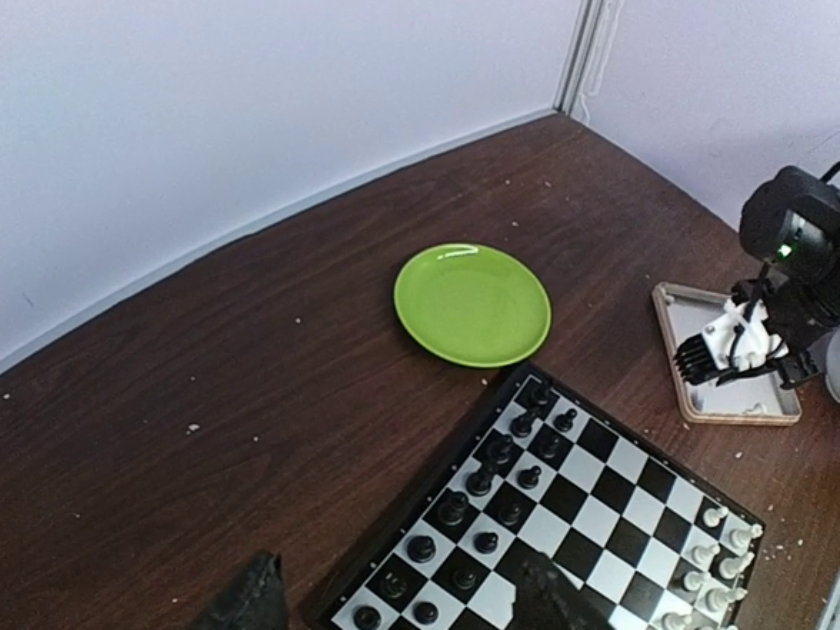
> The board at (613,510) closer than 0.8 meters to the fingertips? Yes or no?
yes
> The white pawn at (715,515) closer than 0.2 meters to the fingertips? Yes or no?
no
> The green plate at (470,303) closer than 0.3 meters to the fingertips? Yes or no?
no
